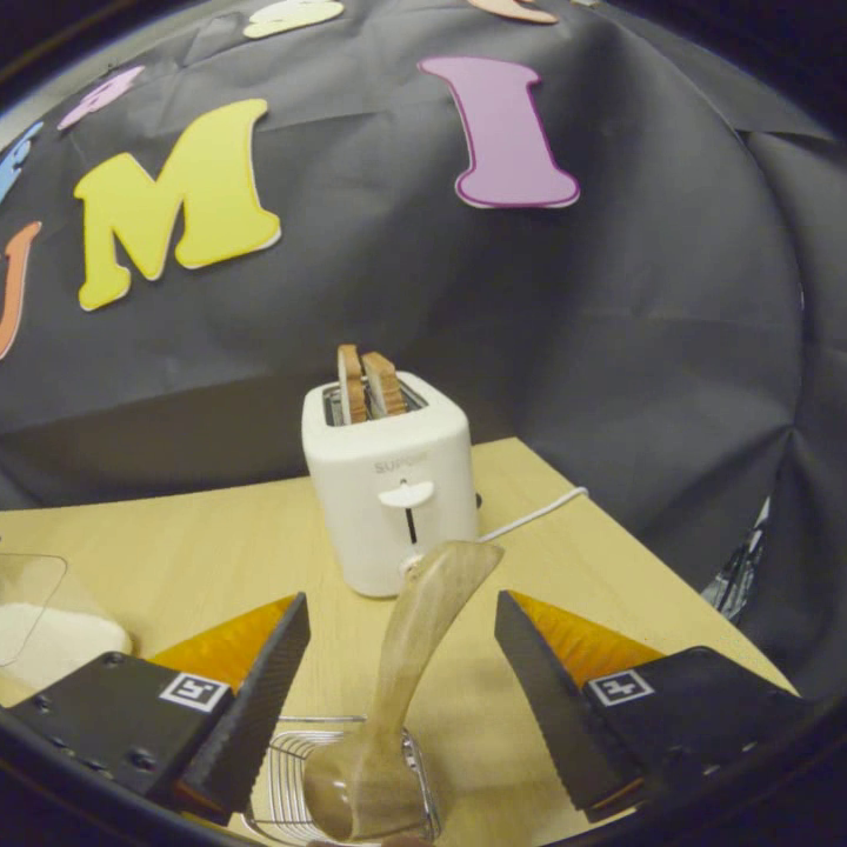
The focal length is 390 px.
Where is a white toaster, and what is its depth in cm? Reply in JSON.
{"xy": [392, 462], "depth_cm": 25.0}
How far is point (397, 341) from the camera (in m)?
0.44
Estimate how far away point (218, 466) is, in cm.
53.9
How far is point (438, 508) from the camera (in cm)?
27.1
